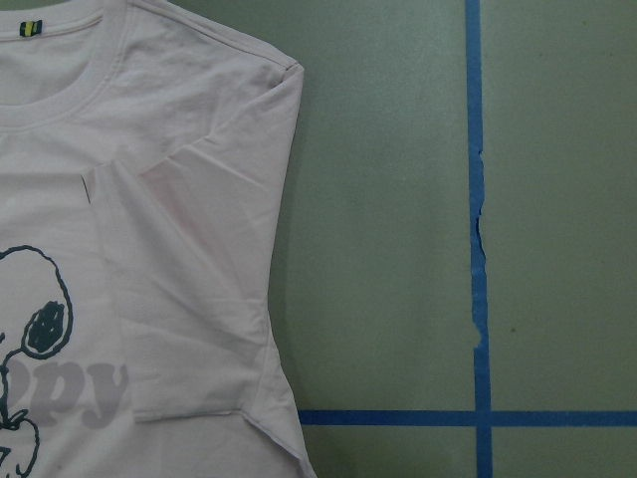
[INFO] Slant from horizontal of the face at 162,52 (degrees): 0
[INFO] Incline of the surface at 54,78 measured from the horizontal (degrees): 1
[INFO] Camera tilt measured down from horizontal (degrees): 84
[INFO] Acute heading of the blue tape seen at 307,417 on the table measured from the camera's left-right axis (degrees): 1
